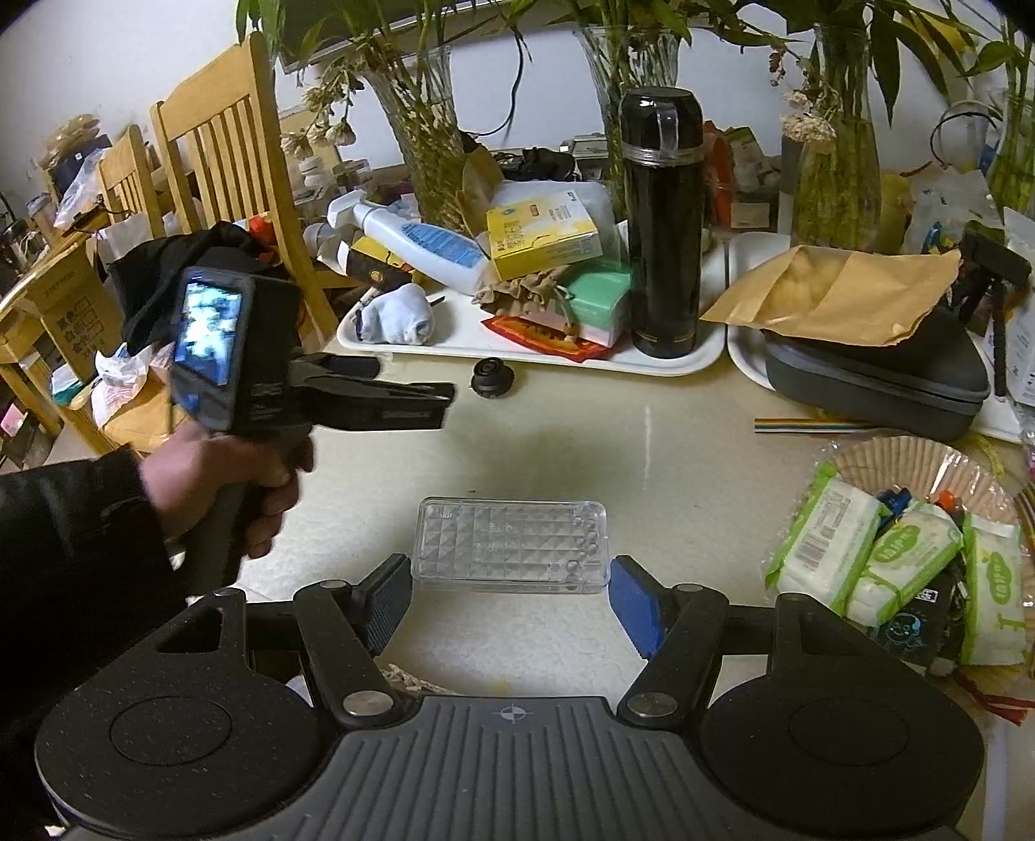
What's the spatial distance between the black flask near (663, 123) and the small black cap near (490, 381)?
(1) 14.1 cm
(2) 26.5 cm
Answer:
2
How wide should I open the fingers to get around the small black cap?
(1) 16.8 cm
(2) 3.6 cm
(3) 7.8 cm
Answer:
2
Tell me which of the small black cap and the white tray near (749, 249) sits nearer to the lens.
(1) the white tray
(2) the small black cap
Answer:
2
